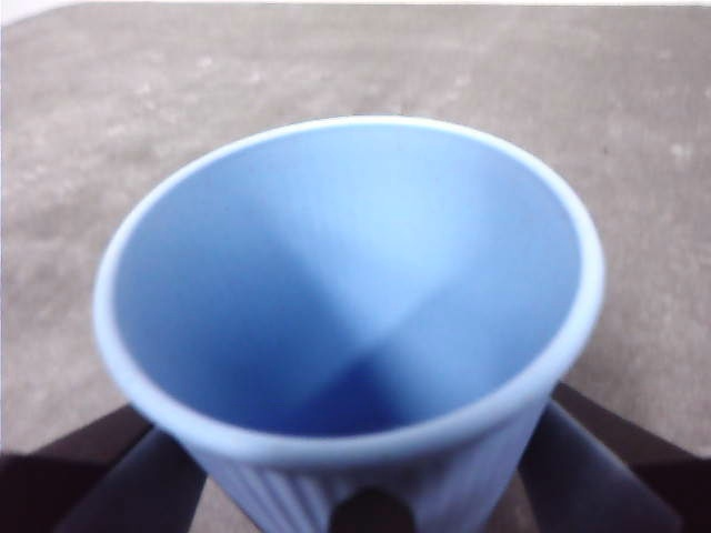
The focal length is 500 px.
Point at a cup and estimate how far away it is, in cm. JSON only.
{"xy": [357, 278], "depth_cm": 12.6}
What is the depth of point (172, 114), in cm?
40.1
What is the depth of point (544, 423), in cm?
10.3
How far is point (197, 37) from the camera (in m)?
0.559
